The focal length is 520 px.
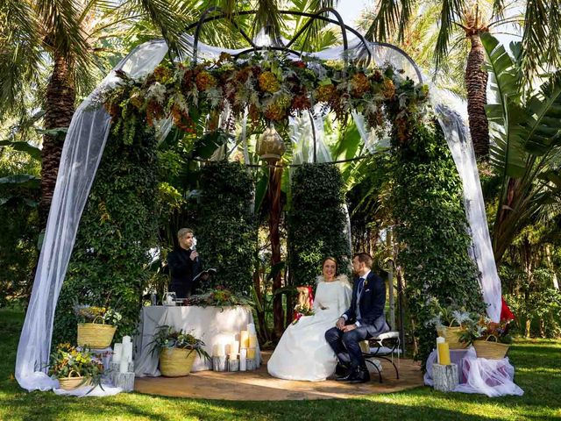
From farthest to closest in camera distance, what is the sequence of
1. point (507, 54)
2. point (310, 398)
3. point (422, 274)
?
point (507, 54) → point (422, 274) → point (310, 398)

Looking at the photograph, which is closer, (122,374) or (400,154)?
(122,374)

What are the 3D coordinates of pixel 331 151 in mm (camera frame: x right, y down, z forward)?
(1166, -1345, 11883)

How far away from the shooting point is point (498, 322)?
6145 mm

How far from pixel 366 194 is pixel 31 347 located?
7402 mm

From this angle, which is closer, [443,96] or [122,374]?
[122,374]

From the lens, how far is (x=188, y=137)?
34.6 feet

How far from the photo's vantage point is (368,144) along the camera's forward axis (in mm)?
9016

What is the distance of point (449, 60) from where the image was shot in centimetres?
1888

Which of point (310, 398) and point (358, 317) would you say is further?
point (358, 317)

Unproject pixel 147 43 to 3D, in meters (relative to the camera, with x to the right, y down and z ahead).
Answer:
(-1.66, -2.08, 6.52)

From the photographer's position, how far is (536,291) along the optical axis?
11.6m

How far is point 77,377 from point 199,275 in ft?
8.80

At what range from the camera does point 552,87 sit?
781cm

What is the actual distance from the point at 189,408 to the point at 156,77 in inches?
139

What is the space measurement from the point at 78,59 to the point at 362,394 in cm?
606

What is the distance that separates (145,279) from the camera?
6113 millimetres

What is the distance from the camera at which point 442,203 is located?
6.32 meters

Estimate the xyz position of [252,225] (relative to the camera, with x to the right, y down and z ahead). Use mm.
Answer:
(-512, 284, 9688)

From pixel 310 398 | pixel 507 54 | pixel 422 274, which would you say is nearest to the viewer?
pixel 310 398

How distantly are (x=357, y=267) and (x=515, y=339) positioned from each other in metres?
6.60

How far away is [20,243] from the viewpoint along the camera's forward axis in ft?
37.4

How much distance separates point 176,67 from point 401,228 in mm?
3346
